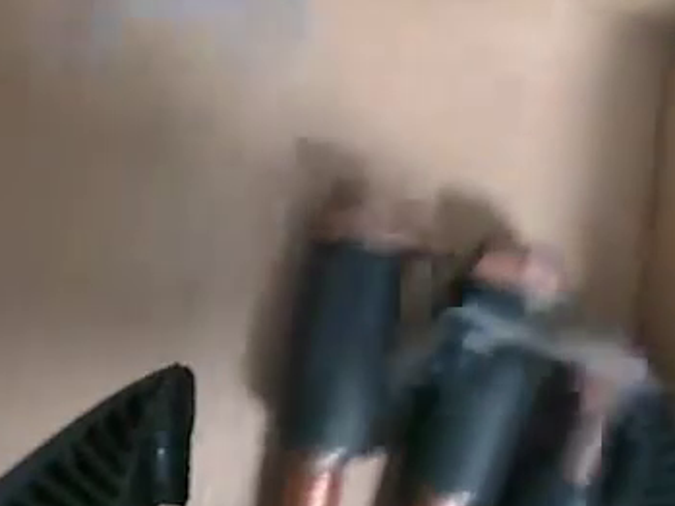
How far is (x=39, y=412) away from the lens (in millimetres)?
144

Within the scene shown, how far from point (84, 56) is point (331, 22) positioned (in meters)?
0.05

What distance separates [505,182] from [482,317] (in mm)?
33

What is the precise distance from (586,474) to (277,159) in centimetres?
7.4

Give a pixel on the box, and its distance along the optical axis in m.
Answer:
(14, 192), 0.147 m

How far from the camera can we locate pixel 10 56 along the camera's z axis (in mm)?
149

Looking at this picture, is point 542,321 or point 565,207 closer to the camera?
point 542,321

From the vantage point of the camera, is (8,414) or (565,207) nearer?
(8,414)

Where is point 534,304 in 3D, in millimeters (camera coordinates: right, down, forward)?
(32, 8, 145)

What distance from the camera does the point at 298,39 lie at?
16.0 cm

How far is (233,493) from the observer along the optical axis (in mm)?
149

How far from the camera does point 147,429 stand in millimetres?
110

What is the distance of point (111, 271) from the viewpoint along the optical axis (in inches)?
5.86

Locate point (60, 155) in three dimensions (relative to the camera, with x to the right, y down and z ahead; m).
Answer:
(-0.048, -0.017, 0.149)

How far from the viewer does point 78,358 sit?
14.6 centimetres

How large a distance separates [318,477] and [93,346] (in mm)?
44

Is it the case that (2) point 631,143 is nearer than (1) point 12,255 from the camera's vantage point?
No

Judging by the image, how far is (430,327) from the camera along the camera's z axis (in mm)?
152
